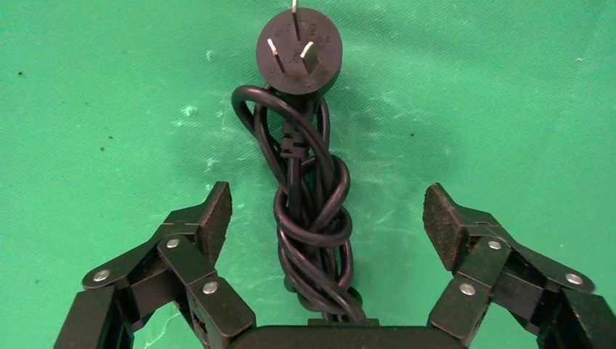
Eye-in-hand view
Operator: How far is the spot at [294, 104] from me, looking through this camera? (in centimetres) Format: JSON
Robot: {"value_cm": 13.7}
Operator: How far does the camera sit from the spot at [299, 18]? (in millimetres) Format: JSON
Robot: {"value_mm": 123}
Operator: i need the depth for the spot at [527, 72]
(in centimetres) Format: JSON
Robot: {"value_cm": 16.3}
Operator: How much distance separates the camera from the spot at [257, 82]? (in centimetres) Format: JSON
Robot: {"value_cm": 16.3}
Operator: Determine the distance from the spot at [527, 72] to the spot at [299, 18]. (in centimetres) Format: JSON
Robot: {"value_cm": 12.4}
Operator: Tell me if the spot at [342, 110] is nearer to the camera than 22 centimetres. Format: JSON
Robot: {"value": true}
